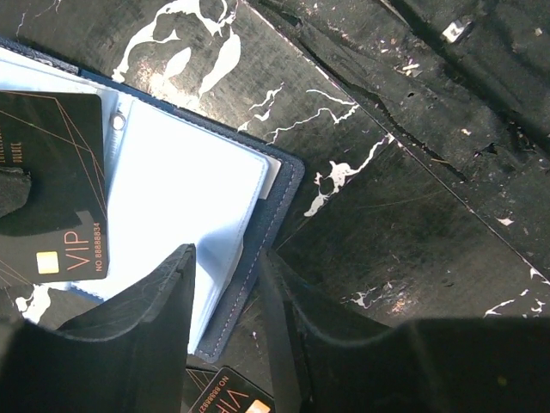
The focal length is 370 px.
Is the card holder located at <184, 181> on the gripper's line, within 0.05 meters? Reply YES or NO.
YES.

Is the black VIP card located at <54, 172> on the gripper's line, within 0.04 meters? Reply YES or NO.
NO.

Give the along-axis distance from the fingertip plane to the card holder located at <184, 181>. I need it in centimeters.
2.5 centimeters or so.

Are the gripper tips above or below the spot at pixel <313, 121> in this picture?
The gripper tips appear below the spot at pixel <313, 121> in the picture.

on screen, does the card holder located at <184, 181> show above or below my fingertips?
The card holder located at <184, 181> appears above the fingertips in the picture.

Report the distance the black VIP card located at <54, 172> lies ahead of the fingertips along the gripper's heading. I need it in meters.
About 0.027 meters along the axis.

